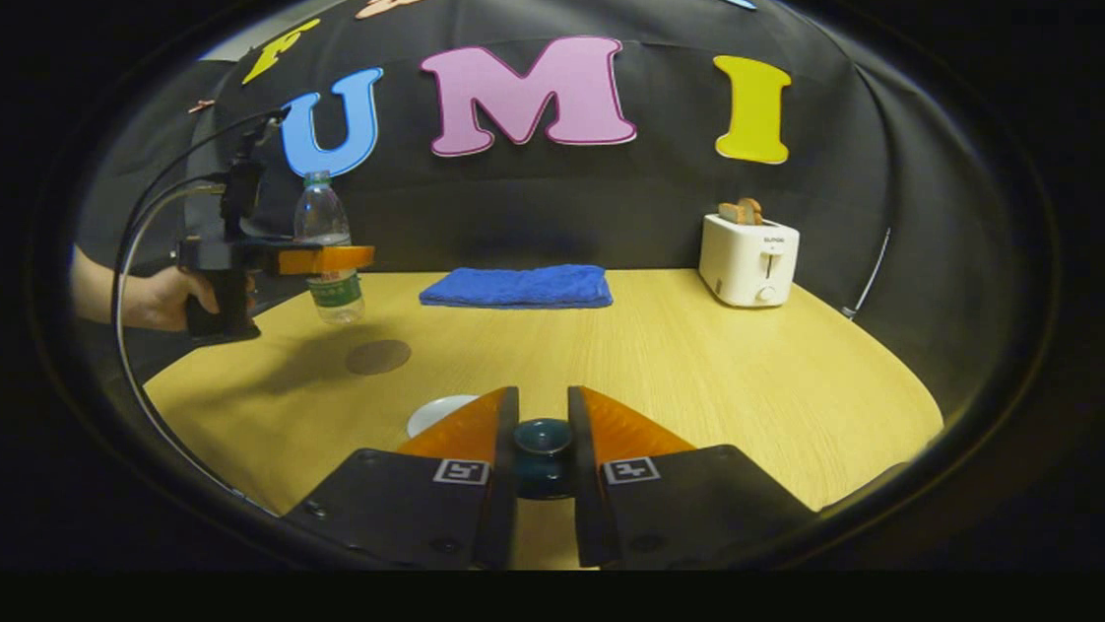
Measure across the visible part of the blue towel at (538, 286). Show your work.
Real size ≈ 35.7 cm
Edge pixels: (429, 286), (608, 286)
Size in the image = 608 - 429 = 179 px
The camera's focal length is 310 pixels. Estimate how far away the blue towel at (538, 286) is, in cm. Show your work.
Distance = focal length * real size / size in the image = 310 * 35.7 / 179 = 61.8 cm
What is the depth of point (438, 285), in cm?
63.4
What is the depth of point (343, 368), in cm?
37.9
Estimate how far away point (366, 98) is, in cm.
50.8
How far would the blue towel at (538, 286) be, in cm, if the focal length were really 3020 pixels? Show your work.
Distance = focal length * real size / size in the image = 3020 * 35.7 / 179 = 602.3 cm
